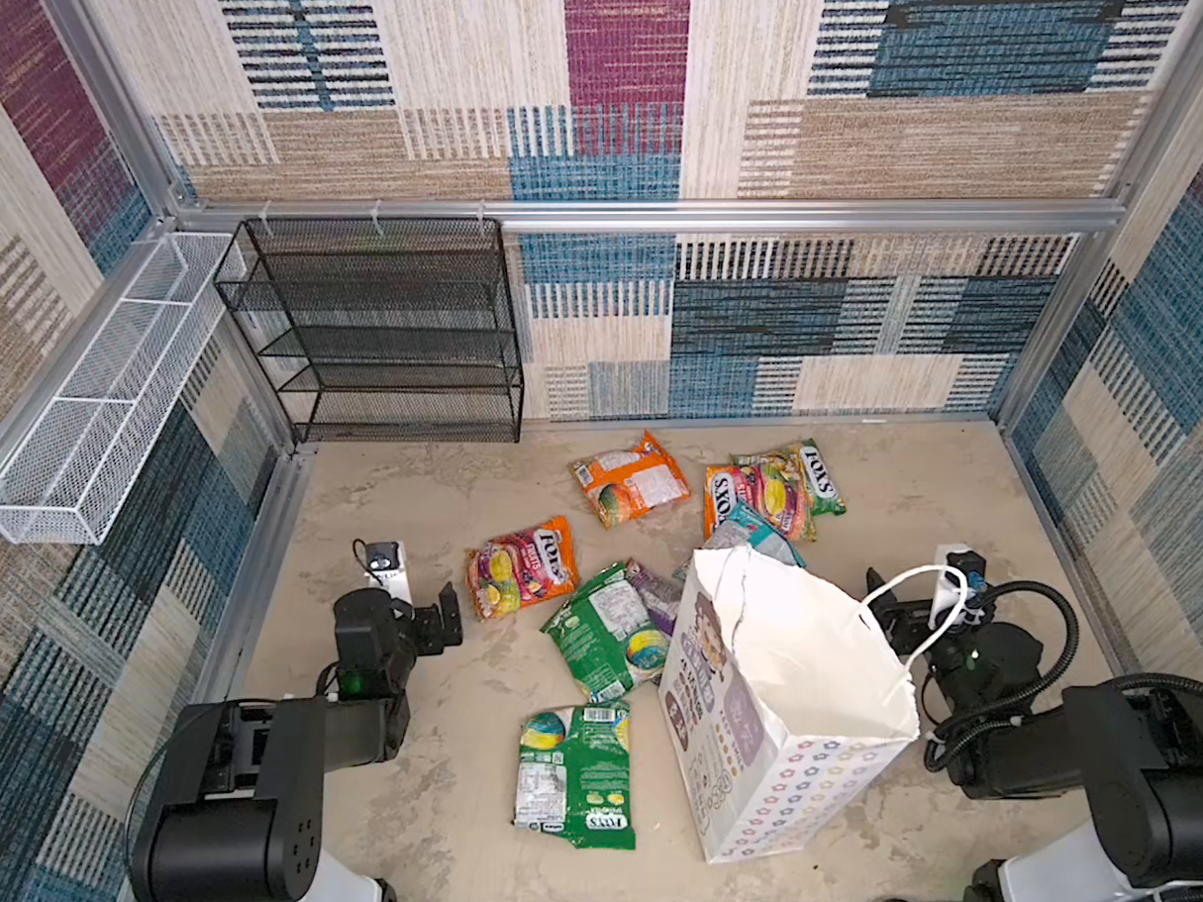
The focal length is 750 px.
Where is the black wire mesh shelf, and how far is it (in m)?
(372, 330), 1.135 m
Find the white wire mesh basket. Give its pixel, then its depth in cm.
(71, 479), 71.2 cm
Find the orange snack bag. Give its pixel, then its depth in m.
(627, 484), 1.112 m
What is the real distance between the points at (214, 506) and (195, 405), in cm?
14.3
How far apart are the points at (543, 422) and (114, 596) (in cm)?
65.7
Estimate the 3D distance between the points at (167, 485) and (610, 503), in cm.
57.7
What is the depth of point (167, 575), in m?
0.940
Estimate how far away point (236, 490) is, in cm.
112.0
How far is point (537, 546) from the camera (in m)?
1.040
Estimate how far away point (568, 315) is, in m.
1.126
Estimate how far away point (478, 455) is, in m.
1.198
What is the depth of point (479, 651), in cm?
97.8
